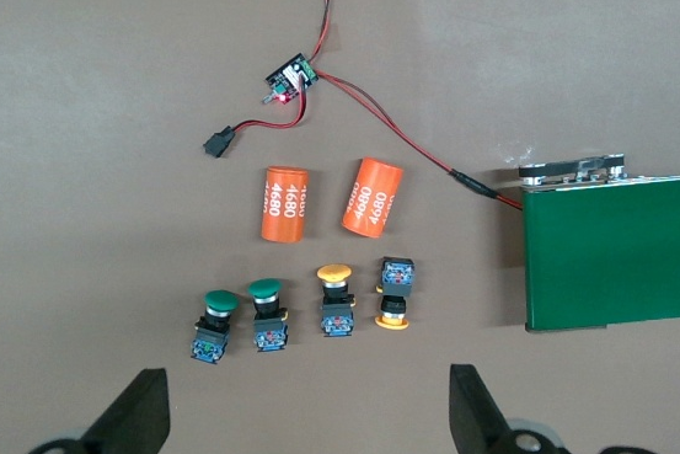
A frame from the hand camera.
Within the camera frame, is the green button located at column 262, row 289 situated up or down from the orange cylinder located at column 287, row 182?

down

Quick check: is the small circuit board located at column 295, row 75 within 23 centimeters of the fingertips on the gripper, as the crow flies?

no

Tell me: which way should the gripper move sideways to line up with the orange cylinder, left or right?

left

